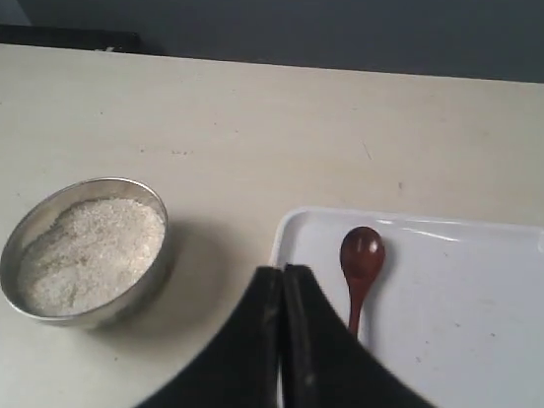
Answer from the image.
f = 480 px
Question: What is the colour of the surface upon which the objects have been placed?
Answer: Pale beige

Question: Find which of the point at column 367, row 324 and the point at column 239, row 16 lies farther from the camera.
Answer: the point at column 239, row 16

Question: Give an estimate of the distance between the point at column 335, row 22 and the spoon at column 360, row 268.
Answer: 0.518 m

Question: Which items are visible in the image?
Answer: A metal bowl with white, grainy contents, a white tray, a spoon and part of a dark gripper are visible.

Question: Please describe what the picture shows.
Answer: A metal bowl holding a white, grainy substance stands on a pale surface beside a white tray with a dark reddish-brown spoon in it, while a dark gripper extends into view from the bottom edge.

